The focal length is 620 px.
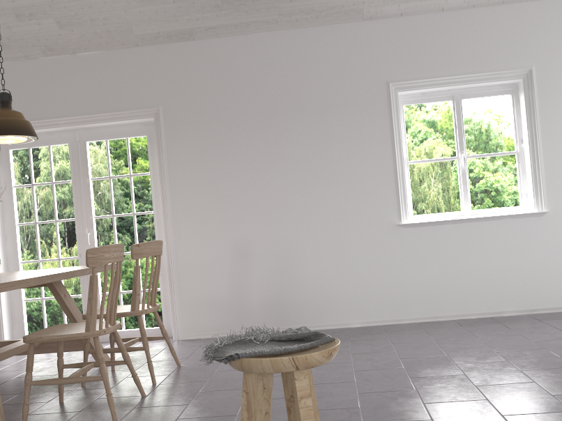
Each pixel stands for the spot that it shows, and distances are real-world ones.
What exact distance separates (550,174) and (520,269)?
33.1 inches

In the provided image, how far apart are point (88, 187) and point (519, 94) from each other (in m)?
3.97

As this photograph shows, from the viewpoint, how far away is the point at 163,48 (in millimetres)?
5545

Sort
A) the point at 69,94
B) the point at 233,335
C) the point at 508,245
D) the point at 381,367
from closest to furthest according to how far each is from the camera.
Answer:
1. the point at 233,335
2. the point at 381,367
3. the point at 508,245
4. the point at 69,94

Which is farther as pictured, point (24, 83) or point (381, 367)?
point (24, 83)

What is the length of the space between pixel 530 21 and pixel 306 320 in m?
3.19

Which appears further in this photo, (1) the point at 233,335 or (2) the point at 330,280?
(2) the point at 330,280

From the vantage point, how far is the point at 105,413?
129 inches

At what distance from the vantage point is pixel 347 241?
538 cm

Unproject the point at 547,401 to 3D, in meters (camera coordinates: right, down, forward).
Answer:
(1.23, 0.88, 2.83)

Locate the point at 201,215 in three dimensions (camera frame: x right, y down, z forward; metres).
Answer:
(-0.71, 0.04, 5.48)

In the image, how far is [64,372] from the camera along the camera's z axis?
4467mm

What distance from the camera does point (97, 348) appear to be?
3197mm

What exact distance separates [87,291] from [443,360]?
3.42 metres

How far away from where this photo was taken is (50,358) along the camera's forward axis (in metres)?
5.09

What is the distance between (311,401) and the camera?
211 cm

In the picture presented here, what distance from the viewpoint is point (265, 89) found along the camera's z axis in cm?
547

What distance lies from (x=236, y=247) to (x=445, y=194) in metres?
1.91

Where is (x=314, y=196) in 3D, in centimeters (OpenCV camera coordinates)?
(30, -12, 541)

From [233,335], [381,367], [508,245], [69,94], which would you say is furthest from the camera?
[69,94]

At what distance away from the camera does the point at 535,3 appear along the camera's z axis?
209 inches

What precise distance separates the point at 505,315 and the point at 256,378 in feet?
11.9
